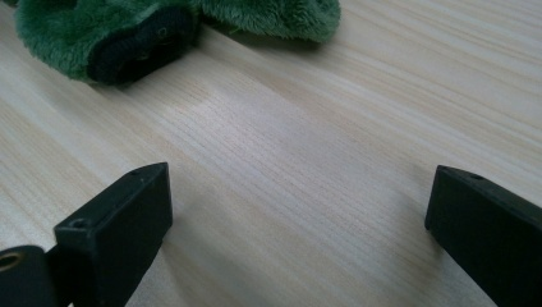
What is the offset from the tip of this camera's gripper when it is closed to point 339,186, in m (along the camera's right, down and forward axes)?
(0.017, 0.006, -0.007)

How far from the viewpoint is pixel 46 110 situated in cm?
12.2

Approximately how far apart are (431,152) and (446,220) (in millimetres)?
43

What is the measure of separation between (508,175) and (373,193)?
0.177 ft

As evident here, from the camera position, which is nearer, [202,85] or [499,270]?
[499,270]

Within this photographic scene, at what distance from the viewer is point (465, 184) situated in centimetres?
6.9

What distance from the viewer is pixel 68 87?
0.419 feet

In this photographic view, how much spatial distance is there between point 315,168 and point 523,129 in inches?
3.59

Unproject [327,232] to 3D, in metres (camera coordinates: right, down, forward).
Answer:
(0.020, 0.028, 0.097)

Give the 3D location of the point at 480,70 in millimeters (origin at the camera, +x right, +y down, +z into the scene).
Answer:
(100, -39, 132)

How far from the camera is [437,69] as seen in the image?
132mm

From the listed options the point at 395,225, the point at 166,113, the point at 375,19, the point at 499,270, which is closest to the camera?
the point at 499,270

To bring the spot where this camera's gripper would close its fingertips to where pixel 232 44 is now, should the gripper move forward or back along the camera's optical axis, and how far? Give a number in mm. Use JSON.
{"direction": "forward", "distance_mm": 28}

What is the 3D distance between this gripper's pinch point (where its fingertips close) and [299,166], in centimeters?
0.5

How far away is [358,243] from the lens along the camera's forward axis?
0.095m

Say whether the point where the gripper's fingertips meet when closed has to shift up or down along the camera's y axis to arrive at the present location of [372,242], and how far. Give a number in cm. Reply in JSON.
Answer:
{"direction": "down", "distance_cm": 2.4}

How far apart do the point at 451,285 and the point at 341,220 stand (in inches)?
1.55

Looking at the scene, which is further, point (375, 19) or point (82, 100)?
point (375, 19)

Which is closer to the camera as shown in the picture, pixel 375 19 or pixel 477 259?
pixel 477 259

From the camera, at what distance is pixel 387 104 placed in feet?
0.403

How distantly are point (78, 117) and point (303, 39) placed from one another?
0.111m

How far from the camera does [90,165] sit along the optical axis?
10.9cm

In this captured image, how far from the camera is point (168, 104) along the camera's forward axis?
4.84 inches

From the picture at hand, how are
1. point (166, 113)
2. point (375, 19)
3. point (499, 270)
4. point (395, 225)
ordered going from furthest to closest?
point (375, 19)
point (166, 113)
point (395, 225)
point (499, 270)

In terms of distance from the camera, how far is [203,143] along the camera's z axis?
114 mm

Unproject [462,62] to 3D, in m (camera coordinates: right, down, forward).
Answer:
(0.093, -0.044, 0.134)

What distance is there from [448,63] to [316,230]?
106 millimetres
